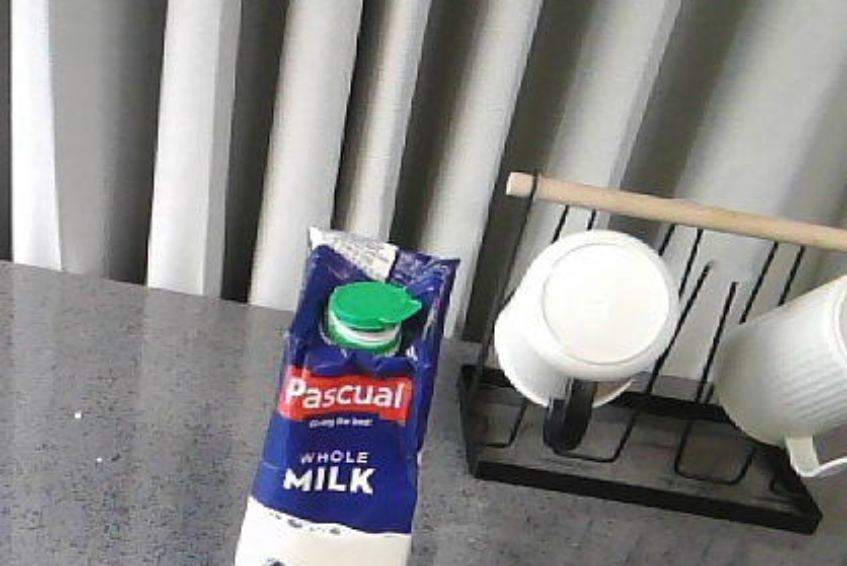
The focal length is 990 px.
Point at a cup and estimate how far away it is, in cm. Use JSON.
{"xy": [592, 311], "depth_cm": 55.5}
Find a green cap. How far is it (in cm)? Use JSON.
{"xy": [367, 311], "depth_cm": 37.1}
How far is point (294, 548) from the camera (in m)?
0.405
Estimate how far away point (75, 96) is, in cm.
72.4
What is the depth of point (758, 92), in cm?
68.8
